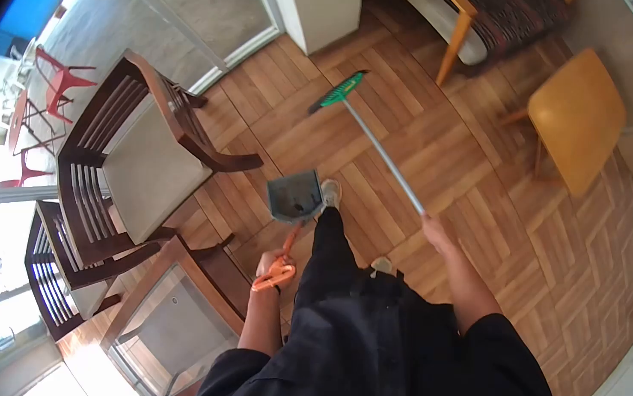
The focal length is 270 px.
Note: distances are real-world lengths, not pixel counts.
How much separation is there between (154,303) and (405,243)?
180.6cm

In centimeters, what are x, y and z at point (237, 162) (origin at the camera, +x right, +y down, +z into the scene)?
(-37.9, -17.3, 121.9)

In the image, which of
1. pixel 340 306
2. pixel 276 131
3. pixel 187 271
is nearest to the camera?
pixel 340 306

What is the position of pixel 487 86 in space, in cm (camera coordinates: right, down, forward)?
(105.2, -75.4, 133.0)

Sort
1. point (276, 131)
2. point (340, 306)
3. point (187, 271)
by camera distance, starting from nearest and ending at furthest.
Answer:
1. point (340, 306)
2. point (187, 271)
3. point (276, 131)

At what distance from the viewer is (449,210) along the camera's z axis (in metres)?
1.34

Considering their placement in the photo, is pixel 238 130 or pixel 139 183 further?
pixel 238 130

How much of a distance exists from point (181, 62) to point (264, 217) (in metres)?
1.22

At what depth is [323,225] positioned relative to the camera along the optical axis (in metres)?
1.19

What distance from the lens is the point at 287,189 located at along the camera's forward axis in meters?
1.24

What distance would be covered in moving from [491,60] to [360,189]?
1.20 metres

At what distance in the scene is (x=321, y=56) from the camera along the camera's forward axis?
1.38 m

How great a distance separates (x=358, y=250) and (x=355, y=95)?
33.38 inches

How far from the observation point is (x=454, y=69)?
1316 mm

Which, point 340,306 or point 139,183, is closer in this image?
point 340,306

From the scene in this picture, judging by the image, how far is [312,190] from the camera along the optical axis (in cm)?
123.1

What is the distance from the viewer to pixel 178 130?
653mm

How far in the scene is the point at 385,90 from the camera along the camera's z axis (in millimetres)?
1353

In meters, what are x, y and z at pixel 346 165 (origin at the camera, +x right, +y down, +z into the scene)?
(0.158, -0.173, 1.383)

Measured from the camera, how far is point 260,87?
1.42 metres

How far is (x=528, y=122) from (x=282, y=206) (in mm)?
1609

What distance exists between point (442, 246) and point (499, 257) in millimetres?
1195
